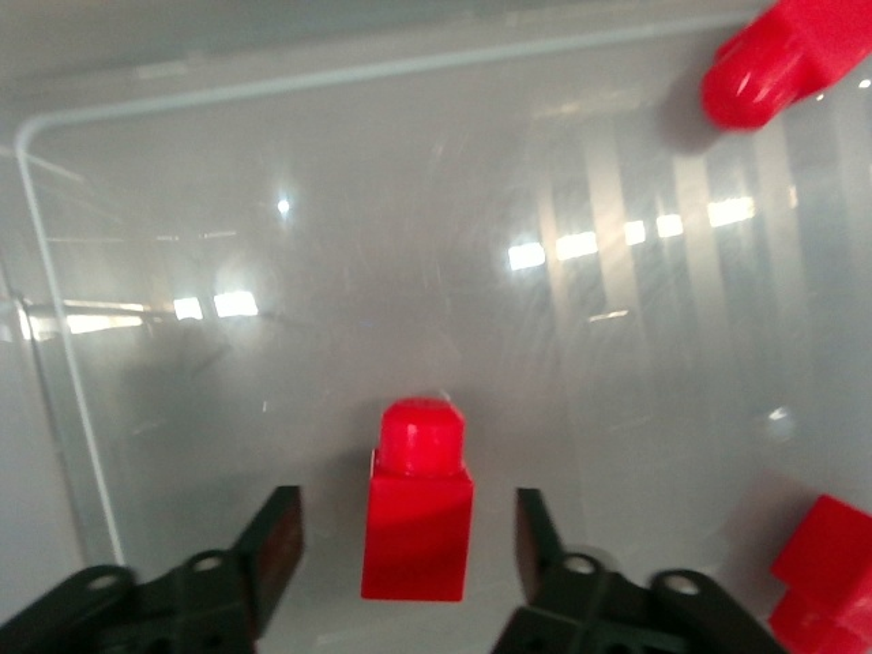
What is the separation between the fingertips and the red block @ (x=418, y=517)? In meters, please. 0.014 m
